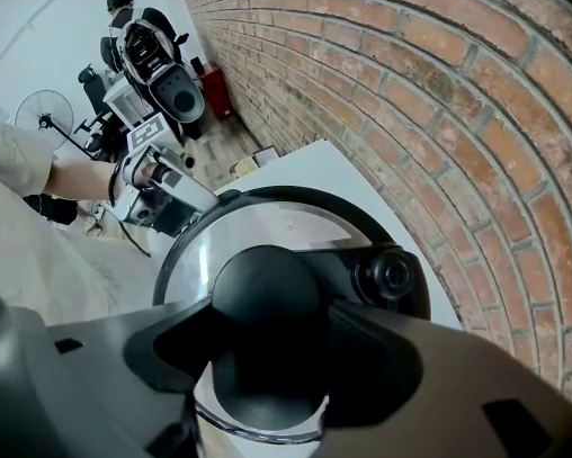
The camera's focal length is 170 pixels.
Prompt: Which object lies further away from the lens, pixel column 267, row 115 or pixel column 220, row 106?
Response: Checking pixel column 267, row 115 against pixel column 220, row 106, the farther from the camera turns out to be pixel column 220, row 106.

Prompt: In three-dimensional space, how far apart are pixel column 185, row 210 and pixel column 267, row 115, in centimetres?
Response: In the real scene, pixel column 185, row 210 and pixel column 267, row 115 are separated by 88.0 centimetres, point to point.

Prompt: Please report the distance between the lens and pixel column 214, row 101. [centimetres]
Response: The range from the camera to pixel column 214, row 101 is 141.8 centimetres.

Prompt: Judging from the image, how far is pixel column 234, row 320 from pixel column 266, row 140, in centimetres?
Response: A string stretched from pixel column 234, row 320 to pixel column 266, row 140 would measure 124.8 centimetres.

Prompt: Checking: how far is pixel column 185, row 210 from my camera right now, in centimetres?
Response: In this image, the depth of pixel column 185, row 210 is roughly 21.6 centimetres.

